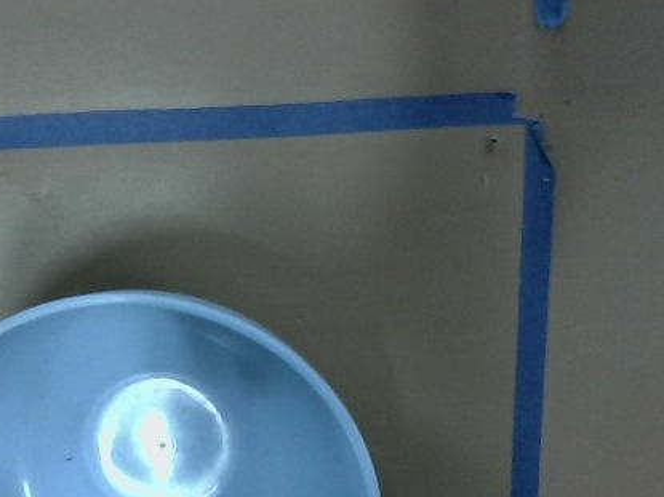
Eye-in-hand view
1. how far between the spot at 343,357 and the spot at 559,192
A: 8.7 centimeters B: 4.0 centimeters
A
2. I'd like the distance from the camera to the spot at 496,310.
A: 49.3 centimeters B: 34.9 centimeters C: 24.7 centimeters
C
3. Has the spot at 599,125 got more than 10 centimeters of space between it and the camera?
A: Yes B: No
A
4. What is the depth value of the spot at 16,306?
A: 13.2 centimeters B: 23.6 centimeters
B
